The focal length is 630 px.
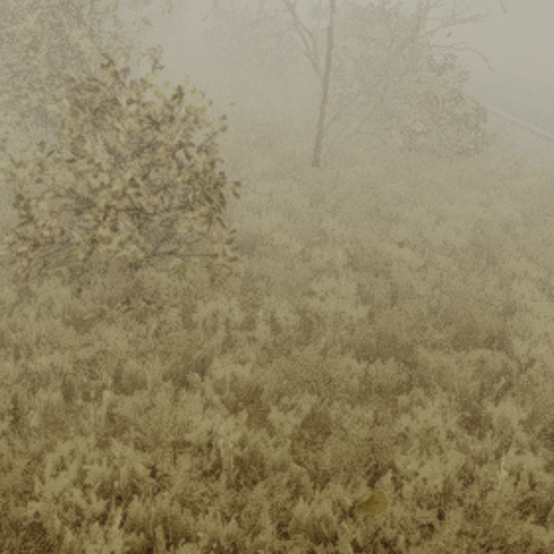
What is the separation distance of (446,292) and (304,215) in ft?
7.59

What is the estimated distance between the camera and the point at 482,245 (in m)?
10.0

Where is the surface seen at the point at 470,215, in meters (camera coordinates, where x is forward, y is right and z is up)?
(10.33, 3.18, 1.05)

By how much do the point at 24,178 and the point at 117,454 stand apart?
3.29 meters

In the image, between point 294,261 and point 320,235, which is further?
point 320,235

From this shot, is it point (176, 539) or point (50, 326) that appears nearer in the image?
point (176, 539)

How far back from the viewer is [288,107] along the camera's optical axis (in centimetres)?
1765

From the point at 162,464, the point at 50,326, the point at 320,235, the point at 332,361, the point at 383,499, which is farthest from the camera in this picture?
the point at 320,235

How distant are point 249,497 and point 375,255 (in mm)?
4592

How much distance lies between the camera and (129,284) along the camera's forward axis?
290 inches

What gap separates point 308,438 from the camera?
5.95 meters

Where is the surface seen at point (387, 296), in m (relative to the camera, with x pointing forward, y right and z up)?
(8.20, 1.42, -0.22)

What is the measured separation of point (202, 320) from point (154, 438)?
63.4 inches

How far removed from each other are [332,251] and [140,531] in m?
4.78

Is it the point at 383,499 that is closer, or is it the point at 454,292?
the point at 383,499

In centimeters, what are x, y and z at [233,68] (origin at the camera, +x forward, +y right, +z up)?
(2192, -156, 755)

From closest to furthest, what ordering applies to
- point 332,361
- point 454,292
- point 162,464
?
1. point 162,464
2. point 332,361
3. point 454,292

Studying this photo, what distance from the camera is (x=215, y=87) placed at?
1907 cm

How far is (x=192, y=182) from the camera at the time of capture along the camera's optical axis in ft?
22.8

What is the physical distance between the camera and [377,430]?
515 centimetres

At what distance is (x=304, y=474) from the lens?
5363 mm

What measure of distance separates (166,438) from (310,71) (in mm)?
20526

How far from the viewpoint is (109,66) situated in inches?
256
